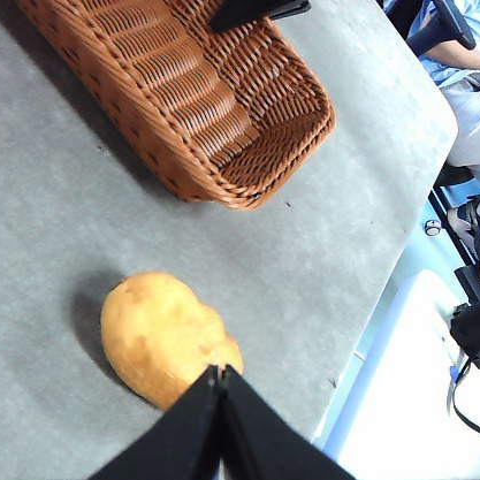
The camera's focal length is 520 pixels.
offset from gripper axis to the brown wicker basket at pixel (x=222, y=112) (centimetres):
right 0.3 and up 4.7
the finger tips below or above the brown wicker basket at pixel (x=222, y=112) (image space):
below
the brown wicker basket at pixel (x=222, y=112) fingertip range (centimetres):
35.5
